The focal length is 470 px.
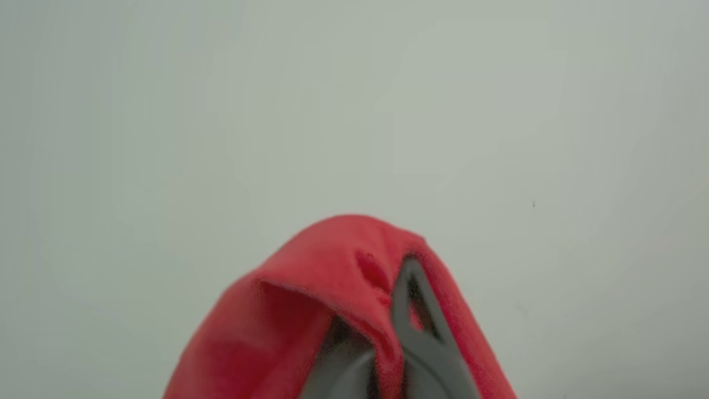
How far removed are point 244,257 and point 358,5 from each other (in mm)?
312

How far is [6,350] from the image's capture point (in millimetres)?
517

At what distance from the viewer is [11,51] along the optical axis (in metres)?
0.452

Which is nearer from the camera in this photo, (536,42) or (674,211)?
(536,42)

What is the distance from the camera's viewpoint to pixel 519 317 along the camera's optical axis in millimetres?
699

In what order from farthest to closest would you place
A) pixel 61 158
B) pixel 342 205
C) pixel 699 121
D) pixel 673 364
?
pixel 673 364 → pixel 699 121 → pixel 342 205 → pixel 61 158

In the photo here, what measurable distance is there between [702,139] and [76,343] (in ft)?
2.976

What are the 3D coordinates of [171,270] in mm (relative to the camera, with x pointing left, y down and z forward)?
(210, 82, 544)

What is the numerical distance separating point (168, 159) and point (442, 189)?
1.077 feet

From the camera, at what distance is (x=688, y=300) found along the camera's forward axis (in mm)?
792

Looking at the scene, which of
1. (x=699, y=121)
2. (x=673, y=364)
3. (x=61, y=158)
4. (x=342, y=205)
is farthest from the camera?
(x=673, y=364)

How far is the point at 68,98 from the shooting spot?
18.66 inches

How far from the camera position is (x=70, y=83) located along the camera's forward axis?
1.547 feet

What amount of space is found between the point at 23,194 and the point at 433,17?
474mm

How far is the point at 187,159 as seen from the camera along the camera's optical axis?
1.700 ft

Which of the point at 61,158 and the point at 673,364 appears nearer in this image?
the point at 61,158

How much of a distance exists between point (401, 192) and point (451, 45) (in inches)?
7.21

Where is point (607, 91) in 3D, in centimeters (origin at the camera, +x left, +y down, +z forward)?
(-34.3, -14.7, 63.2)

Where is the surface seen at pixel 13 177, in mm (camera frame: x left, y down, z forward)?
(341, -22, 478)

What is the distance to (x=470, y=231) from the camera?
0.636 meters

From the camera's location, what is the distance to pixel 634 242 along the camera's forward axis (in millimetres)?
721

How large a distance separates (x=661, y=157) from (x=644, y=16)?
20.9cm

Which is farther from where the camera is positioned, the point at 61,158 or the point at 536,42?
the point at 536,42
